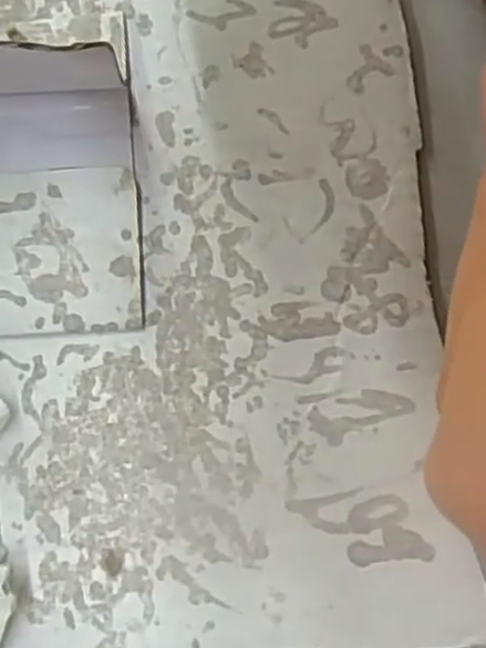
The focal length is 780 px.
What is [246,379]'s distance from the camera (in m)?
0.17

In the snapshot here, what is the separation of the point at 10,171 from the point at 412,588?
0.12 metres

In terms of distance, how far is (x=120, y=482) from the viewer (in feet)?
0.55

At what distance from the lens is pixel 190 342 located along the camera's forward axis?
173mm

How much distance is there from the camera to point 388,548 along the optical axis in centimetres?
16.5

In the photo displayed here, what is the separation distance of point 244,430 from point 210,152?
6.4 centimetres

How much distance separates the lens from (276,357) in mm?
173

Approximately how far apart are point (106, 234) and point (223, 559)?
74mm

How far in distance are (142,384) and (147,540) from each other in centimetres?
3.3

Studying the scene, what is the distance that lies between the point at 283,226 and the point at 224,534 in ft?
0.22

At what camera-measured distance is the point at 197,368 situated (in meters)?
0.17

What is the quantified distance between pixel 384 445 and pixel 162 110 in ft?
0.30

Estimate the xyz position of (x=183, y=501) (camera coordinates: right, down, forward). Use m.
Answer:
(-0.013, 0.038, 0.167)

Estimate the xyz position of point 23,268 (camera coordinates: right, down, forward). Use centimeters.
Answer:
(-4.9, -1.2, 16.9)

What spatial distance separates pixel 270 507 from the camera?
0.548ft

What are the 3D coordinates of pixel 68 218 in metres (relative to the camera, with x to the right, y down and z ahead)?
(-0.040, -0.024, 0.173)

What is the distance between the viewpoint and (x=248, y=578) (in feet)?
0.54

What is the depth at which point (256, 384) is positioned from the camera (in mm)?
172
